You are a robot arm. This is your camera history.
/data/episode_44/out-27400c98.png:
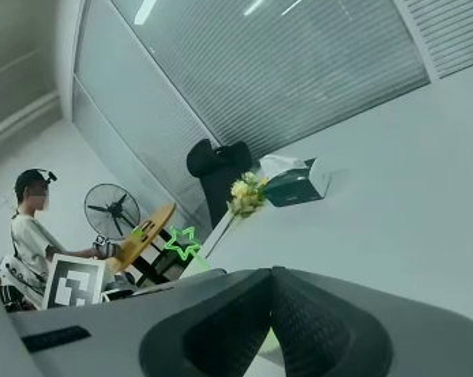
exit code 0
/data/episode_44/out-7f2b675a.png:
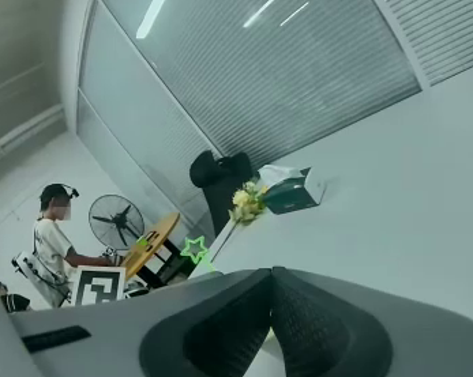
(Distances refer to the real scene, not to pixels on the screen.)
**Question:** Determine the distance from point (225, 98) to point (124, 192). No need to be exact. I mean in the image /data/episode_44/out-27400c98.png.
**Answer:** ~2092 mm

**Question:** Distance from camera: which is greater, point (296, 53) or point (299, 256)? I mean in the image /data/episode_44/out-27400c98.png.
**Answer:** Point (296, 53)

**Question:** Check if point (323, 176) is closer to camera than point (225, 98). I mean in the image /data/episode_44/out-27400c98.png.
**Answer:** Yes

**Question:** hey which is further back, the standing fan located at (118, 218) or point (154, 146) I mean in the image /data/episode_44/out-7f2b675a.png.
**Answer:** The standing fan located at (118, 218)

